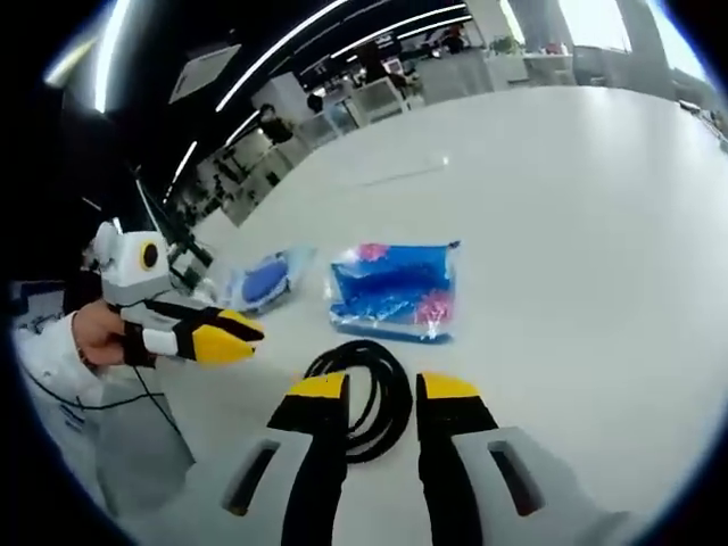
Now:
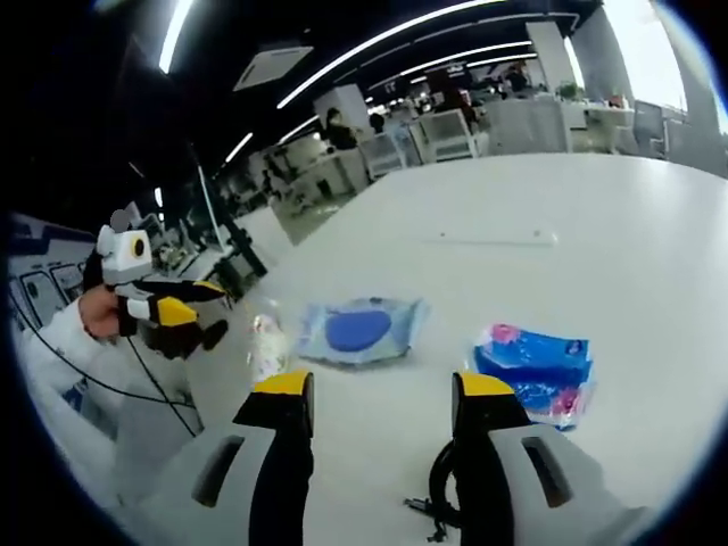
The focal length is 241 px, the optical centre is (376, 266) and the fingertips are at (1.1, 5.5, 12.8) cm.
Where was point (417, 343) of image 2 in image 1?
[304, 279]
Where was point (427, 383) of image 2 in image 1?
[310, 314]
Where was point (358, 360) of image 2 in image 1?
[260, 304]
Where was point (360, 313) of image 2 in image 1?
[265, 267]
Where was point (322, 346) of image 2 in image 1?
[239, 302]
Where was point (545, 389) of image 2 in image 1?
[409, 296]
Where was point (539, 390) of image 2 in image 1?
[401, 297]
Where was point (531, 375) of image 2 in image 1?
[390, 283]
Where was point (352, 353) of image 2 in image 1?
[257, 301]
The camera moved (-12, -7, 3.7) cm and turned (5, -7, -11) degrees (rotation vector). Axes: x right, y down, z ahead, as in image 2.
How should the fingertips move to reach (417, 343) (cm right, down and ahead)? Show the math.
Same point in image 1: (304, 279)
Lens distortion: small
Corrected for the turn = (304, 279) rotated by (-5, 7, 11) degrees = (331, 289)
Disparity in x = 331 - 417 = -86 px
Pixels from centre = 331 - 376 = -45 px
Depth = (focal length * move right - pixels from centre * move ahead) / disparity = (241 * (-12) - (-45) * 3.7) / (-86) = (-2892 - (-166.5)) / (-86) = -2725.5 / (-86) = 31.7 cm
Right of the camera ~ 5.7 cm
Down from the camera ~ 10.6 cm
From the fingertips = (right, down, depth) - fingertips = (5.7, 10.6, 31.7) - (1.1, 5.5, 12.8) = (4.6, 5.1, 18.9) cm
Between the fingers? no
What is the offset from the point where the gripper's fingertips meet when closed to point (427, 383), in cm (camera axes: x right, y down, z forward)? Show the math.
Same point in image 1: (310, 314)
Lens distortion: too large to triangulate
Depth by eye ~ 25.3 cm
Right of the camera ~ 6.0 cm
Down from the camera ~ 13.7 cm
From the fingertips = (right, down, depth) - fingertips = (6.0, 13.7, 25.3) - (1.1, 5.5, 12.8) = (4.9, 8.2, 12.5) cm
Between the fingers? no
